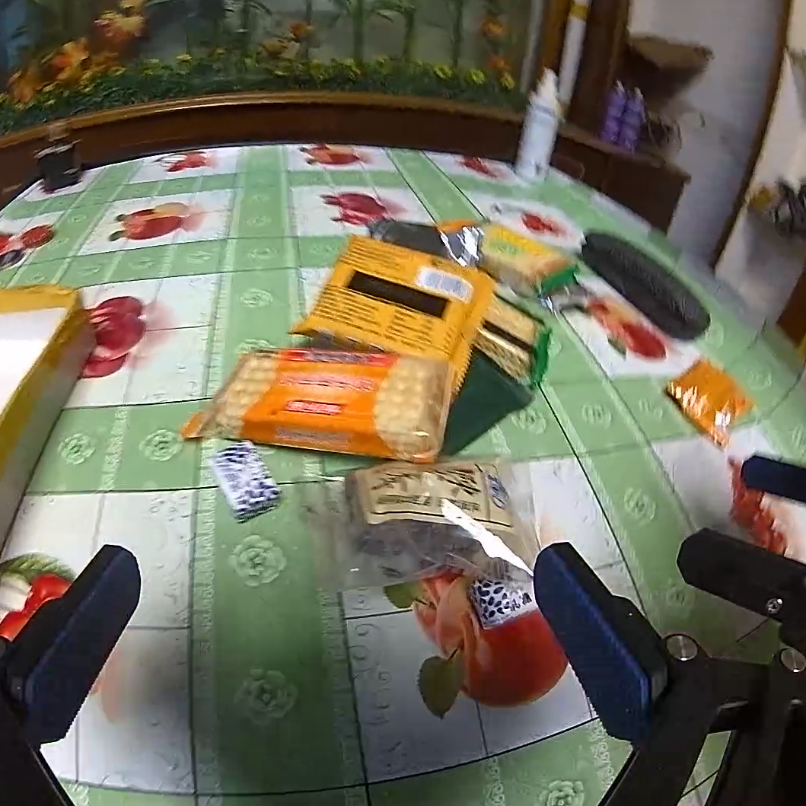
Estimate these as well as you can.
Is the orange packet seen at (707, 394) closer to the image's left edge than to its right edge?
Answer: No
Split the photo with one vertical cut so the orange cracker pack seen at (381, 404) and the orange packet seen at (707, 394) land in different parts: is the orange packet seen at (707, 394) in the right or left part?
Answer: Right
